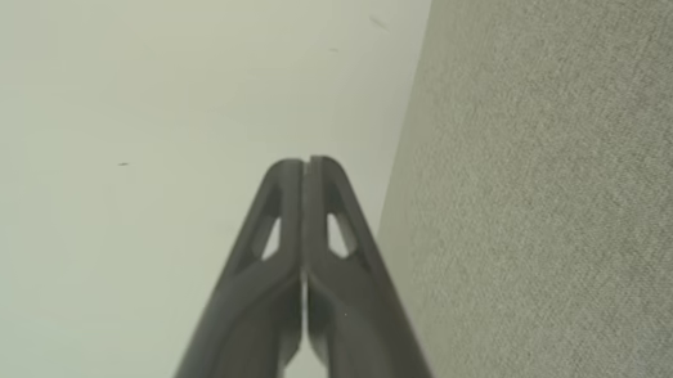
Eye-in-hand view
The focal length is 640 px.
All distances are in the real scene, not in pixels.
Q: Now find how far the point at (635, 372) is from the point at (206, 126).
A: About 514 mm, straight-line.
Q: Next: the point at (363, 25) or the point at (499, 208), which is closer to the camera?
A: The point at (499, 208).
Q: How far off is the point at (499, 208) from the point at (363, 25)?
A: My estimate is 343 mm.
Q: What's the depth of the point at (44, 116) in this frame?
A: The depth is 631 mm.
Q: Please determine whether the point at (635, 372) is closer to the camera than the point at (206, 126).
A: yes
